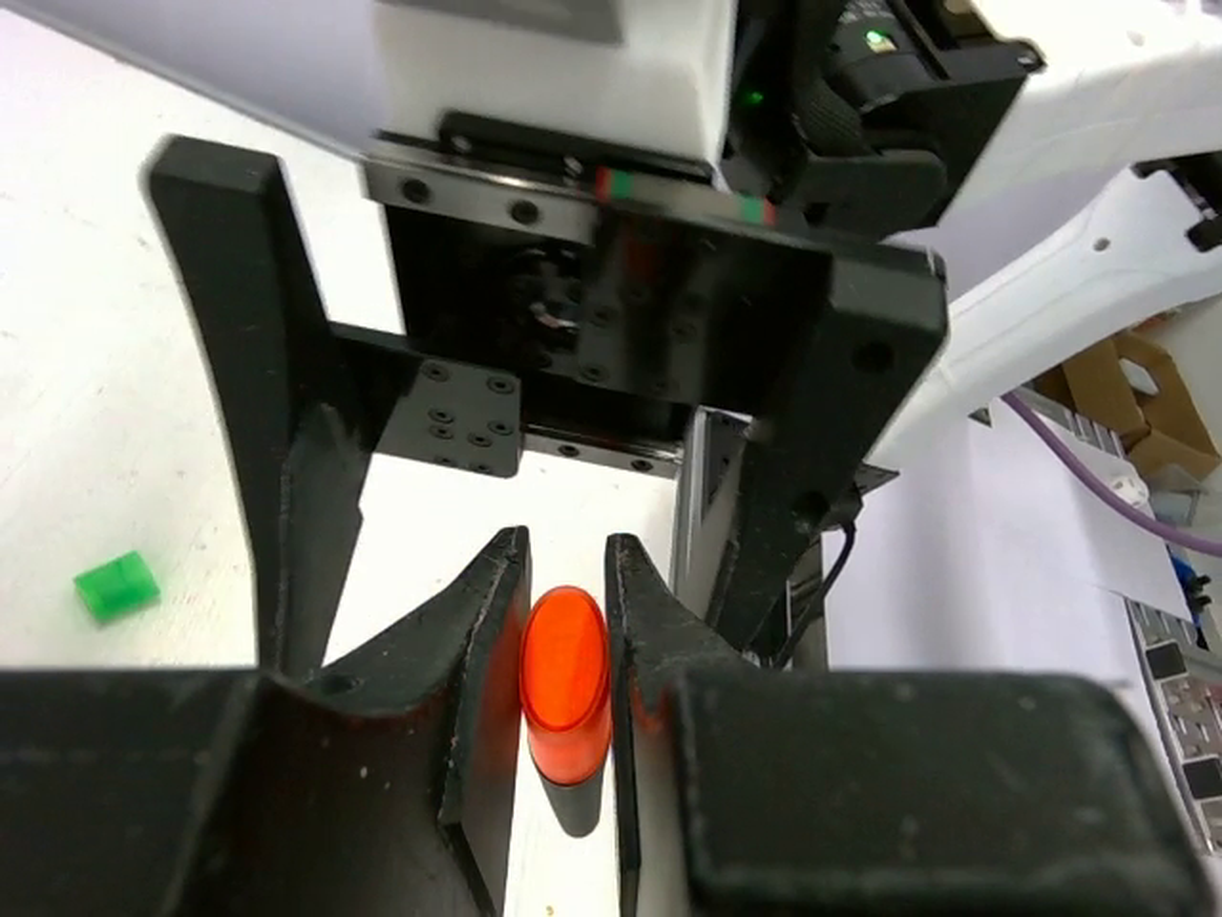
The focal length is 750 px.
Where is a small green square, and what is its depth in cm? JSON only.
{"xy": [117, 587], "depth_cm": 37.0}
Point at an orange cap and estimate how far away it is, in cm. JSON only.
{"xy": [566, 660], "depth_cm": 10.7}
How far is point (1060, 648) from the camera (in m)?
0.67
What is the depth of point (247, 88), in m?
0.63
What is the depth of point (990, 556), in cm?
69.4
